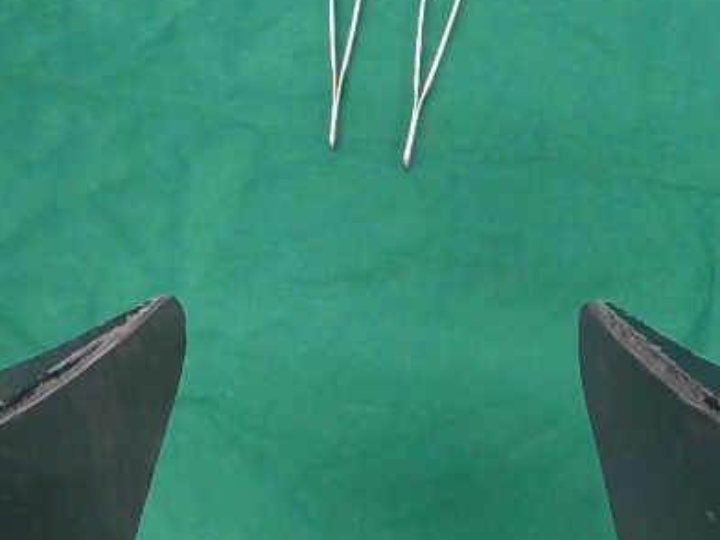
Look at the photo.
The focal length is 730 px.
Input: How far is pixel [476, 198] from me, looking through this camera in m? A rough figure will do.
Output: 0.33 meters
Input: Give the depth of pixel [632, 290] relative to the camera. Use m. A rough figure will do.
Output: 0.31 meters
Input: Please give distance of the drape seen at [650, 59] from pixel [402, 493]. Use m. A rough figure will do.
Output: 0.23 meters
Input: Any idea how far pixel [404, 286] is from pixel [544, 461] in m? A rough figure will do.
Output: 0.10 meters
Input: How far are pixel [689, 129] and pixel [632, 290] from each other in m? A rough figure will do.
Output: 0.08 meters
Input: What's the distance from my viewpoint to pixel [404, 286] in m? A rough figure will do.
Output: 0.33 meters
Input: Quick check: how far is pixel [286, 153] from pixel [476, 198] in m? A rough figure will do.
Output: 0.09 meters
